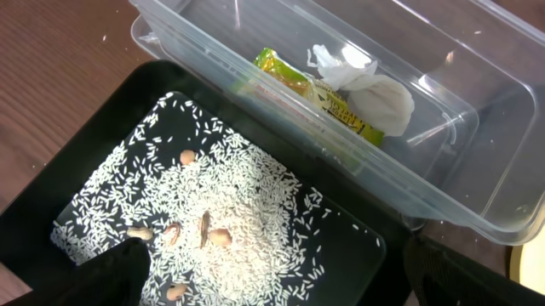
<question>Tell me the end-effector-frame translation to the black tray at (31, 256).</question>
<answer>Left: 185 millimetres, down: 90 millimetres, forward: 82 millimetres</answer>
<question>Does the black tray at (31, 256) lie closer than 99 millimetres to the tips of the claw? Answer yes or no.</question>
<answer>No</answer>
